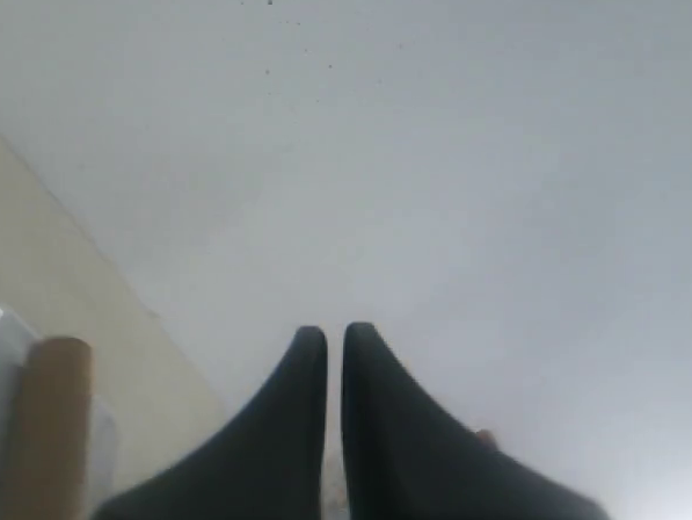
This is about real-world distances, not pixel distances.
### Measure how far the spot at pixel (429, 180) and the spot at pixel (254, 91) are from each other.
9.7 inches.

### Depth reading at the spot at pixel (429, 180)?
28.6 inches.

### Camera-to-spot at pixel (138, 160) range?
25.3 inches.

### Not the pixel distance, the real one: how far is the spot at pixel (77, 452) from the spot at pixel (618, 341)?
31.5 inches.

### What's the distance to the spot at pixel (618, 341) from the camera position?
35.9 inches.

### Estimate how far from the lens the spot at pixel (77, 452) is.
15.5 inches.

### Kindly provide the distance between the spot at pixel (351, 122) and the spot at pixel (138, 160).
9.8 inches.

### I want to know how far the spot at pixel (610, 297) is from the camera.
34.1 inches.

